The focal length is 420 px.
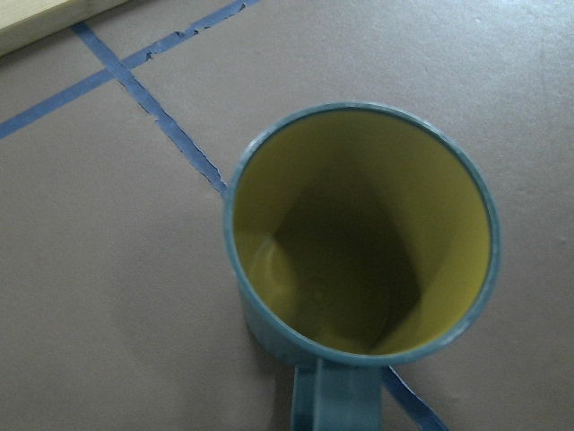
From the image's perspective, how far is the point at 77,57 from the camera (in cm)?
25.9

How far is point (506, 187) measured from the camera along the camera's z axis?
0.810 feet

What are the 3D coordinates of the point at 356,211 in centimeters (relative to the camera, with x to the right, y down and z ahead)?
(3.3, -0.3, 19.6)

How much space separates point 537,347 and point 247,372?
5.73 inches

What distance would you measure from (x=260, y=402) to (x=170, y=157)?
0.137 meters

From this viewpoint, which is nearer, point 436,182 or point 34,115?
point 436,182

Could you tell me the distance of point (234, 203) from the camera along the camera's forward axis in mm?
127

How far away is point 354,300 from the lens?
207 mm

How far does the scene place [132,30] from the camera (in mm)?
272

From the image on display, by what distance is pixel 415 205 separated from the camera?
6.52 inches

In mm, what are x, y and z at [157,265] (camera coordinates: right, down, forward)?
(-65, 24, 210)

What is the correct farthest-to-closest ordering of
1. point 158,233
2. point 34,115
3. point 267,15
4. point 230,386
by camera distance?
point 267,15, point 34,115, point 158,233, point 230,386

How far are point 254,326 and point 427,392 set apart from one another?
8.8cm

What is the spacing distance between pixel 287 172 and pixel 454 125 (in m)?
0.148

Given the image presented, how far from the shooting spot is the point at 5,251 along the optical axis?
0.676 ft

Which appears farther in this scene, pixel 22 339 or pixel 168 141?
pixel 168 141

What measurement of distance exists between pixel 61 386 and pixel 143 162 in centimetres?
11.8

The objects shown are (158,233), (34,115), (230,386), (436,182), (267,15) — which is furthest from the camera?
(267,15)

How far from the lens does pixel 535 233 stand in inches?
9.29

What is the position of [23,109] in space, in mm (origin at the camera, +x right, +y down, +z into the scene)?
(-152, -62, 240)

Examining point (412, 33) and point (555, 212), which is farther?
point (412, 33)

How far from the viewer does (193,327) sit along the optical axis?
0.199 metres

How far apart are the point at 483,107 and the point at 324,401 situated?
0.232 meters
